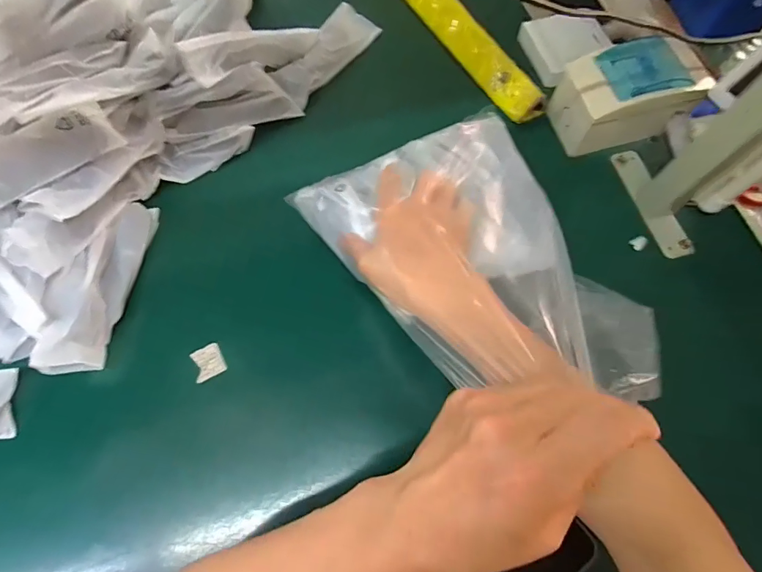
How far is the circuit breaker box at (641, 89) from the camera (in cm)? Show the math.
Edges: (547, 116), (706, 69)
True span ≈ 17.5 cm
Apparent span = √((706 - 547)² + (116 - 69)²) = 166 px
Focal length ≈ 420 px
Distance = focal length × true span / apparent span = 420 × 17.5 / 166 = 44.3 cm
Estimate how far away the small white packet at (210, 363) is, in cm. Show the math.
Edges: (195, 380), (227, 365)
True span ≈ 3.3 cm
Apparent span = √((227 - 195)² + (380 - 365)²) = 35 px
Distance = focal length × true span / apparent span = 420 × 3.3 / 35 = 39.6 cm
